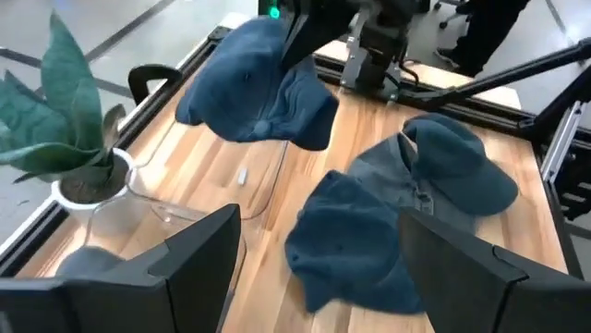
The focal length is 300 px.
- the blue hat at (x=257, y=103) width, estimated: 0.147 metres
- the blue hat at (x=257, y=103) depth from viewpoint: 0.316 metres
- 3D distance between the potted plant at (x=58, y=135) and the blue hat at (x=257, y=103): 0.207 metres
